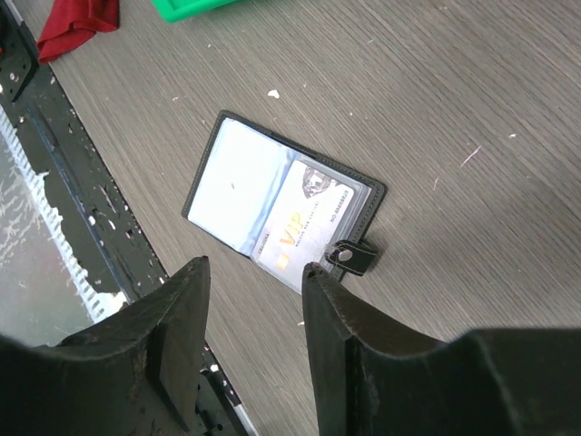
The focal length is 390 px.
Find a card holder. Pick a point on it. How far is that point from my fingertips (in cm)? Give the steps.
Where the fingertips would meet: at (254, 270), depth ≈ 14.9 cm
Card holder: at (284, 203), depth ≈ 30.2 cm
Ahead = object depth − fingertip depth = 30.2 − 14.9 = 15.3 cm
Right of the fingertips ≈ 2.0 cm
Down from the fingertips ≈ -3.3 cm
Total distance = √(ahead² + right² + down²) = √(15.3² + 2.0² + (-3.3)²) = 15.8 cm
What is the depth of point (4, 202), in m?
0.53
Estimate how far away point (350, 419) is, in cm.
7.1
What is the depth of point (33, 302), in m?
0.50
